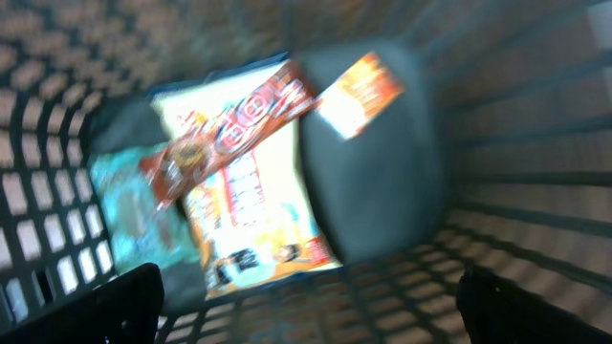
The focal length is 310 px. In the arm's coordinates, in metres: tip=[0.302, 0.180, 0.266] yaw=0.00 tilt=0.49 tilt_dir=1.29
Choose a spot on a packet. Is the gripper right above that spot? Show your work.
Packet: pixel (230, 133)
Spot straight below the gripper: (275, 211)
Offset right in the picture ≈ -0.042 m
Offset up in the picture ≈ 0.073 m
Picture right, in the arm's axes = (cos(yaw), sin(yaw)) = (cos(0.00), sin(0.00)) = (1.000, 0.000)
Picture up, in the arm's axes = (-sin(yaw), cos(yaw)) = (0.000, 1.000)
Move = offset right * picture right + offset up * picture up = -0.042 * (1.000, 0.000) + 0.073 * (0.000, 1.000) = (-0.042, 0.073) m
Goal = tip + move = (0.302, 0.180) + (-0.042, 0.073) = (0.260, 0.253) m
Distance to move = sqrt((-0.042)^2 + 0.073^2) = 0.084 m
Lined up (within 0.02 m)? 0.084 >= 0.02, so no
